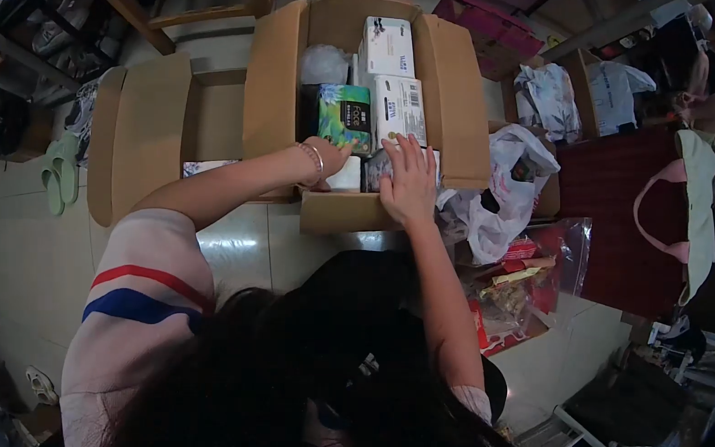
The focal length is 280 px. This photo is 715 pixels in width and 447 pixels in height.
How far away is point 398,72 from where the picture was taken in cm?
44.9

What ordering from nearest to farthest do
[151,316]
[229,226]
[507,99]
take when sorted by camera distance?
[151,316] < [229,226] < [507,99]

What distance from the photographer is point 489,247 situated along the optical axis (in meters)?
0.451

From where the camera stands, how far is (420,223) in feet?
1.308

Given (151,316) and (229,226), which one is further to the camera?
(229,226)

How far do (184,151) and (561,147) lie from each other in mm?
899

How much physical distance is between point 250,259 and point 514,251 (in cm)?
60.4

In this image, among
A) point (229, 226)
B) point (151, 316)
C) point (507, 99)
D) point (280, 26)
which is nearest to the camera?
point (151, 316)

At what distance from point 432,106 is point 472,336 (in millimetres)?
372

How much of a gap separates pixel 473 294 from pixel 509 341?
14.6cm

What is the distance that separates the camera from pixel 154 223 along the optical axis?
20.3 centimetres

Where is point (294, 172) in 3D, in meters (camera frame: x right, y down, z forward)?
(-0.076, -0.062, 0.329)

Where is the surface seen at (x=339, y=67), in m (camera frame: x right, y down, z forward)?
(-0.035, -0.339, 0.540)

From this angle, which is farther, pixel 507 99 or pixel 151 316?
pixel 507 99

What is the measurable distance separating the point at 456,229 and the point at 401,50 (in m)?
0.355

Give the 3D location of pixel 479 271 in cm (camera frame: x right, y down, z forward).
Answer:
(26.7, 10.7, 56.8)

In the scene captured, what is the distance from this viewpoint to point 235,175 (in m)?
0.288

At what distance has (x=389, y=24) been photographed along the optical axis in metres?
0.442

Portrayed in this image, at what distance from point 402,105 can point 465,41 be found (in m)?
0.207

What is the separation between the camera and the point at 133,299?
0.140 meters

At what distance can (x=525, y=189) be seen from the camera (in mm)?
569

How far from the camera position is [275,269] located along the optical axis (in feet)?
2.170
